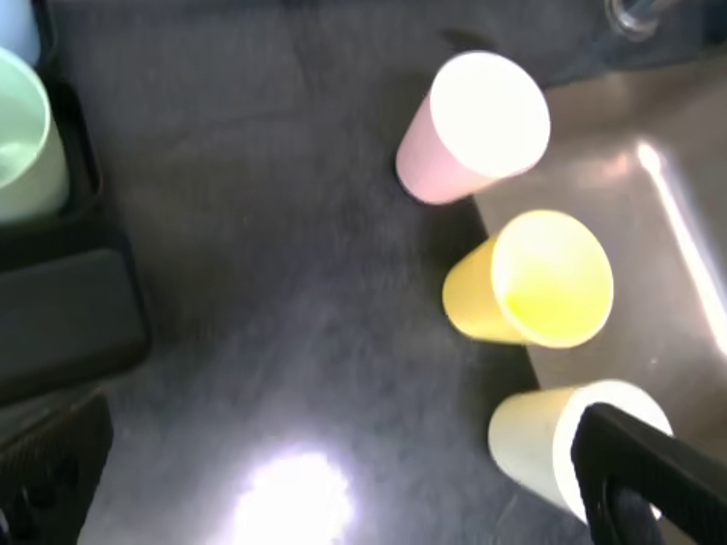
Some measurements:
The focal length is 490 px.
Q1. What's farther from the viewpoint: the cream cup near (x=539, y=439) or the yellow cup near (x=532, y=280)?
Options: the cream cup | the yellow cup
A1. the yellow cup

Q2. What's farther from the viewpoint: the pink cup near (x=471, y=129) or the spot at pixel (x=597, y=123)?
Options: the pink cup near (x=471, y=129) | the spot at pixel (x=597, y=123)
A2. the spot at pixel (x=597, y=123)

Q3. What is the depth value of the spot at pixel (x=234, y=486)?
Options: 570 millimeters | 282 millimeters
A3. 282 millimeters

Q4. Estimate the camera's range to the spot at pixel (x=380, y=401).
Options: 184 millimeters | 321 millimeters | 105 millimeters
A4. 321 millimeters

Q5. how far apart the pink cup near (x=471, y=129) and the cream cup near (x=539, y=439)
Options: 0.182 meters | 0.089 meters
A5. 0.182 meters

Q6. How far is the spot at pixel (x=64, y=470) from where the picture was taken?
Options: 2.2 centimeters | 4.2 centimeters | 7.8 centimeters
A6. 7.8 centimeters

